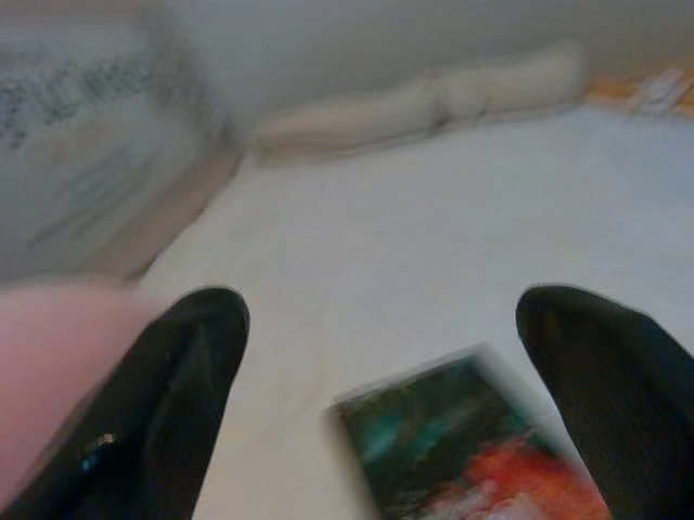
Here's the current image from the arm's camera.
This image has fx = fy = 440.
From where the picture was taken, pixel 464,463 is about 316 millimeters away.
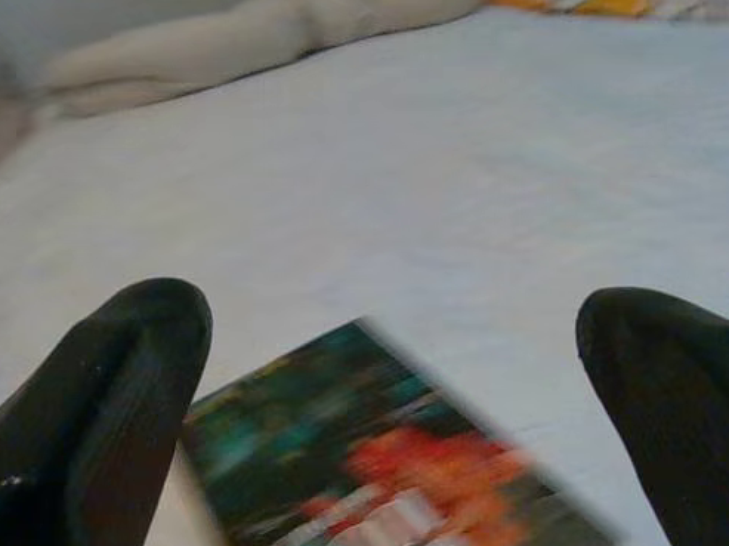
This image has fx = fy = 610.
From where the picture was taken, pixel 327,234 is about 549 millimeters away.
